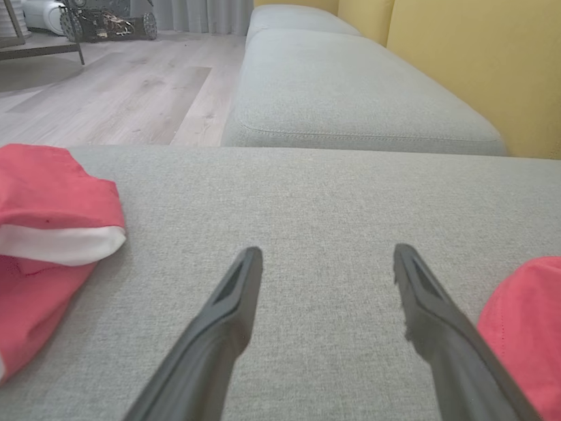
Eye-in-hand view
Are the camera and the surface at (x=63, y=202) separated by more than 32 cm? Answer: no
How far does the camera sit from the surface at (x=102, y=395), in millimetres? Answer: 176
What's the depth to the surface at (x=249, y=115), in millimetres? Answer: 622
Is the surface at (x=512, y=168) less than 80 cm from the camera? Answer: yes
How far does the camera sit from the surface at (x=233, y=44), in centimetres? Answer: 298.5
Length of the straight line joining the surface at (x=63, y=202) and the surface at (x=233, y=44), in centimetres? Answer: 310.3
